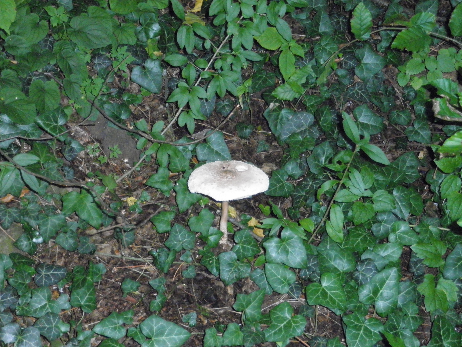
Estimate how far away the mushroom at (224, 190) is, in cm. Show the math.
Edges: (267, 176), (219, 241)
Real span ~ 13.2 cm
Apparent span = sqrt((267 - 219)**2 + (241 - 176)**2) = 81 px
Focal length ~ 1140 px
Distance = focal length * real span / apparent span = 1140 * 13.2 / 81 = 185.8 cm
